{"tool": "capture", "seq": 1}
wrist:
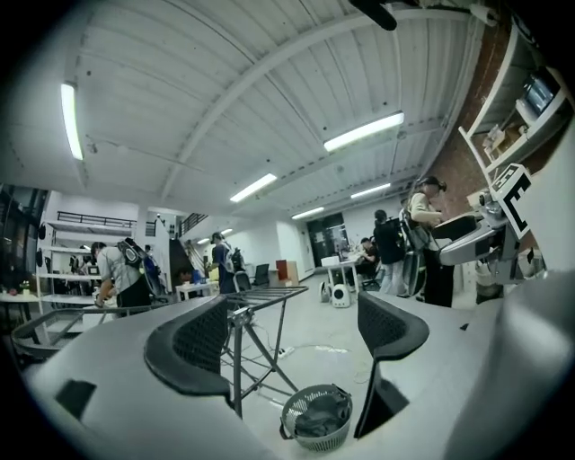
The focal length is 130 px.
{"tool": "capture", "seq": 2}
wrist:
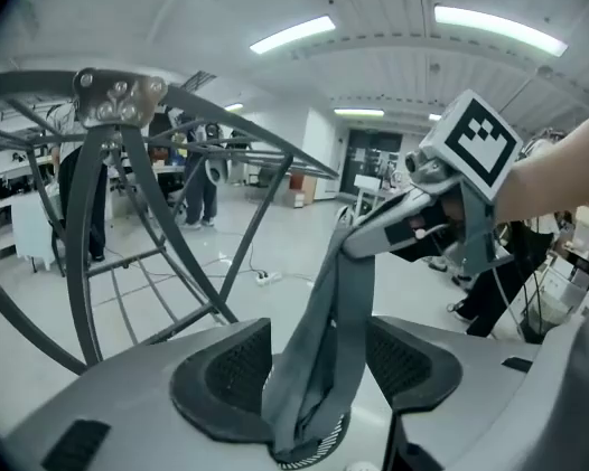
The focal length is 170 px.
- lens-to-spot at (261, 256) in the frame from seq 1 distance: 4.88 m
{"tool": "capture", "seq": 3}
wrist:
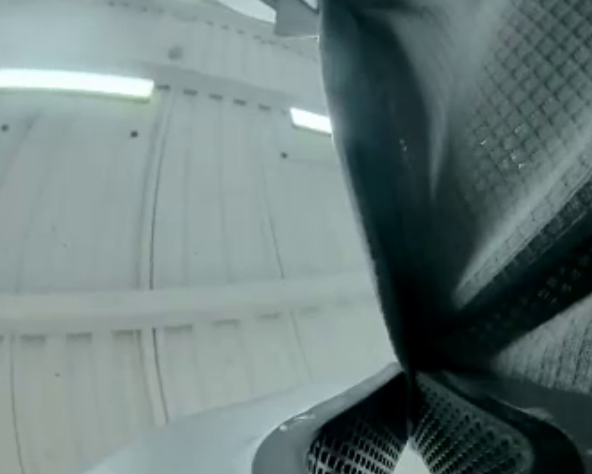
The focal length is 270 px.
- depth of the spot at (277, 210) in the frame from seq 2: 3.45 m
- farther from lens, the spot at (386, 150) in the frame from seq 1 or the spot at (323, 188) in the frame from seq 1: The spot at (323, 188) in the frame from seq 1
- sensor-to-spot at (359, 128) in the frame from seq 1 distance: 1.40 m
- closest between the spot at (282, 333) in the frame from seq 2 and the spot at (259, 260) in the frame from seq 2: The spot at (282, 333) in the frame from seq 2
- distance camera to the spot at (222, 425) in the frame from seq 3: 1.16 m
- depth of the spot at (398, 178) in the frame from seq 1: 3.23 m
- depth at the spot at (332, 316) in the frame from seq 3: 1.65 m
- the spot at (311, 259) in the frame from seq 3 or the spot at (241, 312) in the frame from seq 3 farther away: The spot at (311, 259) in the frame from seq 3
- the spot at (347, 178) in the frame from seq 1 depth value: 3.49 m
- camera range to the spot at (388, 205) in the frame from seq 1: 4.52 m
